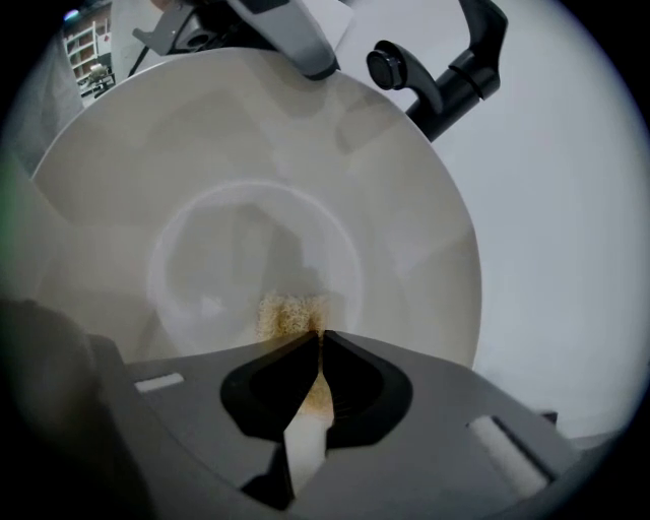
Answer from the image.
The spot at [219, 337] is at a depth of 11.6 cm.
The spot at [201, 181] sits 9.6 cm from the camera.
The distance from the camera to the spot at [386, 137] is 9.7 cm.
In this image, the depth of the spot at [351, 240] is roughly 13.4 cm.
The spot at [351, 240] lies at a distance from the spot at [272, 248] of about 6.8 cm.
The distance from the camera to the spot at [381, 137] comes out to 9.8 cm.
